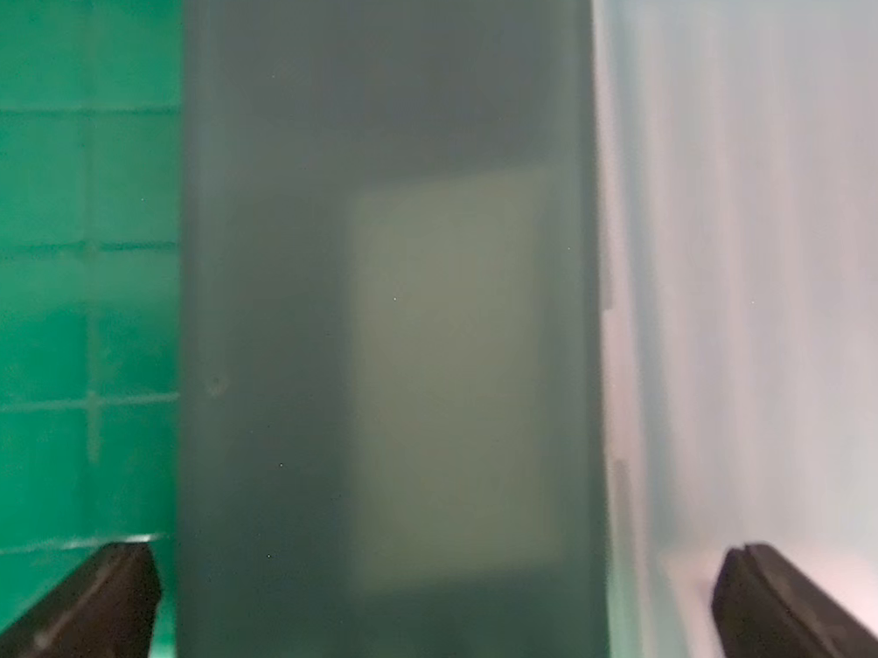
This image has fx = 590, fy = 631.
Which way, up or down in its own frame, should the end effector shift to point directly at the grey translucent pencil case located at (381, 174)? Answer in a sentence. Go up.
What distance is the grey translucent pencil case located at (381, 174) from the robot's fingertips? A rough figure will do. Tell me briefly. Looks like 6 cm.
